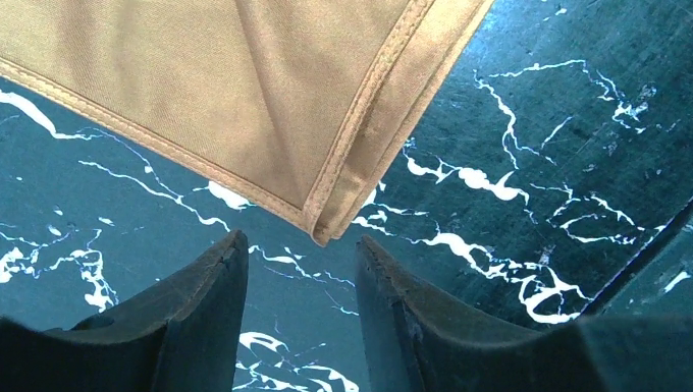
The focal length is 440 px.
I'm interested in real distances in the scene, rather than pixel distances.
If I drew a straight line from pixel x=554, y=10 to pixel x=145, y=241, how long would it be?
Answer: roughly 20.5 cm
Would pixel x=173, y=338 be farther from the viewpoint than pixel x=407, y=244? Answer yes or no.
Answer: no
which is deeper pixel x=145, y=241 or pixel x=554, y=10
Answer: Pixel x=145, y=241 sits farther back.
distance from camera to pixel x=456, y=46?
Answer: Looks like 17.3 cm.
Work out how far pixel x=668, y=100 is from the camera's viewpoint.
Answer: Pixel x=668, y=100 sits about 19.0 cm away.
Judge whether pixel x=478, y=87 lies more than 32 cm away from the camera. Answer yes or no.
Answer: no
